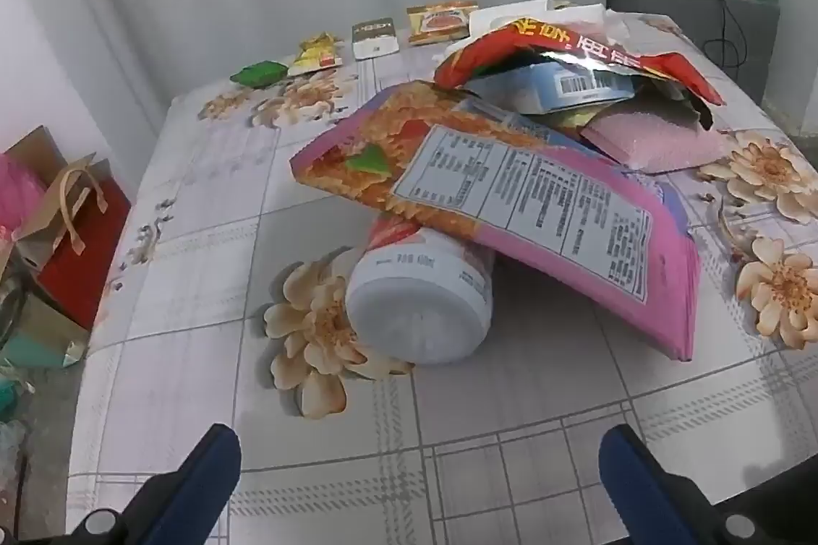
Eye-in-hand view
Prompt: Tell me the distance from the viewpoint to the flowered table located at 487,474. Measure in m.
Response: approximately 0.183 m

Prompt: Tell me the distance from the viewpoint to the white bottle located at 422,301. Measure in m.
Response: approximately 0.179 m

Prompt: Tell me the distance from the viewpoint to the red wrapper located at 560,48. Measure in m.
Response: approximately 0.219 m

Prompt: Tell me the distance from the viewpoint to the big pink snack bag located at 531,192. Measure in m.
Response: approximately 0.191 m

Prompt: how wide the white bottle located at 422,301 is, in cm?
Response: approximately 6.2 cm

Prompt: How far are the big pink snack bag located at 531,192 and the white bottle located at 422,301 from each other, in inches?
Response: approximately 2.8 in

